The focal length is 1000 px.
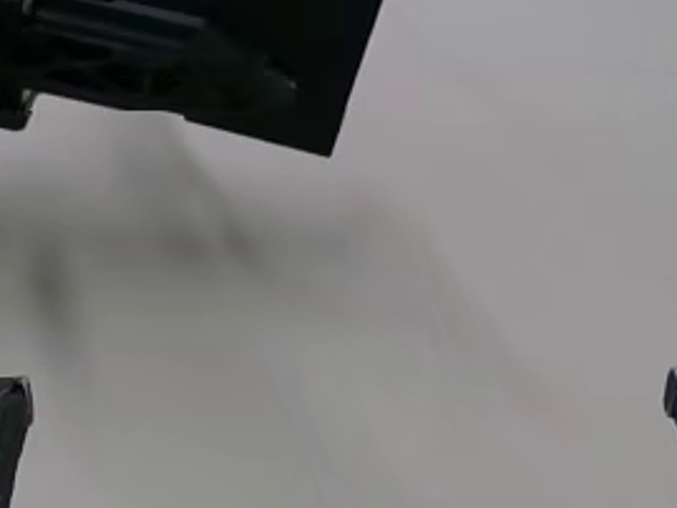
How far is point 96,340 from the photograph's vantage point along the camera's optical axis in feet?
0.961

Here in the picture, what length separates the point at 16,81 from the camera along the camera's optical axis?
266 mm

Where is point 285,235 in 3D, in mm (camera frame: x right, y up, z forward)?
(-18, 6, 342)

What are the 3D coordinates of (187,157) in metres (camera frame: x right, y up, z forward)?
(-0.056, 0.036, 0.367)

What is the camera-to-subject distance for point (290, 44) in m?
0.268

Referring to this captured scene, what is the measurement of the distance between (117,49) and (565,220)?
0.597 feet

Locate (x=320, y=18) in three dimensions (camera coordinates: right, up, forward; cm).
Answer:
(-0.5, 6.1, 26.4)

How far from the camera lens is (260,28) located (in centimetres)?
26.6

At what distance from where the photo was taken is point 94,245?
0.325m

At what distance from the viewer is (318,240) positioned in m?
0.341

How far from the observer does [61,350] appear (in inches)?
11.37

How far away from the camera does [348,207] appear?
14.06 inches

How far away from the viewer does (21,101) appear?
275mm
